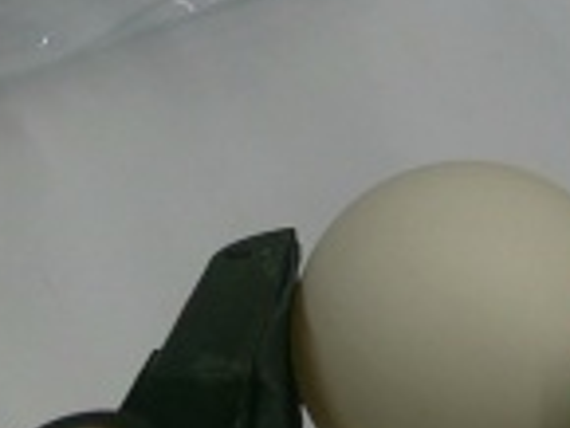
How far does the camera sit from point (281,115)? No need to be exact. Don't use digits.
thirty-one centimetres
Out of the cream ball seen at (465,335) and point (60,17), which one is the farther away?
point (60,17)
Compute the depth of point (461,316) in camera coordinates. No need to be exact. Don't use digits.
eight centimetres
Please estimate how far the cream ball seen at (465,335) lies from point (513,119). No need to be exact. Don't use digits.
twenty-five centimetres
